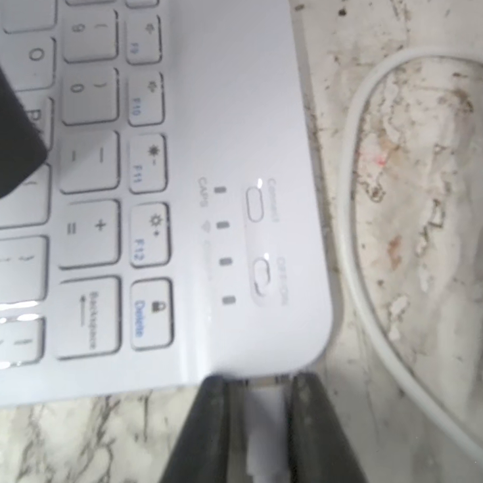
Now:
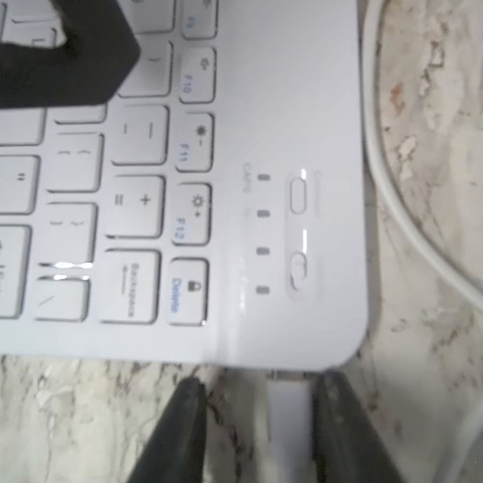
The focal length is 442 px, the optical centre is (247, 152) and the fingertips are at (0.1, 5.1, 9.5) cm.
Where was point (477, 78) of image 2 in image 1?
[473, 246]
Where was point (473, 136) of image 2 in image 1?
[464, 307]
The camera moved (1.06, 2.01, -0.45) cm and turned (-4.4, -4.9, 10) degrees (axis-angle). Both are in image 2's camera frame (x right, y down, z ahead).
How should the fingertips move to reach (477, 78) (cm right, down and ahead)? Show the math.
Same point in image 1: (473, 246)
Lens distortion: small, but non-square pixels can throw off triangulation
Depth ≈ 11.0 cm
Right of the camera = (x − centre x) × depth ÷ focal length = (477 − 247) × 11.0 ÷ 442 = 5.7 cm
Down from the camera = (y − centre y) × depth ÷ focal length = (78 − 152) × 11.0 ÷ 442 = -1.8 cm
Offset = (right, down, depth) − fingertips = (5.7, -1.8, 11.0) − (0.1, 5.1, 9.5) = (5.6, -6.9, 1.5) cm
Is that point where the fingertips would close? no
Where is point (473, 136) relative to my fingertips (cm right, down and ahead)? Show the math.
Same point in image 1: (464, 307)
Lens distortion: small, but non-square pixels can throw off triangulation
Depth ≈ 10.8 cm
Right of the camera = (x − centre x) × depth ÷ focal length = (473 − 247) × 10.8 ÷ 442 = 5.5 cm
Down from the camera = (y − centre y) × depth ÷ focal length = (136 − 152) × 10.8 ÷ 442 = -0.4 cm
Offset = (right, down, depth) − fingertips = (5.5, -0.4, 10.8) − (0.1, 5.1, 9.5) = (5.4, -5.5, 1.3) cm
Is that point where the fingertips would close? no
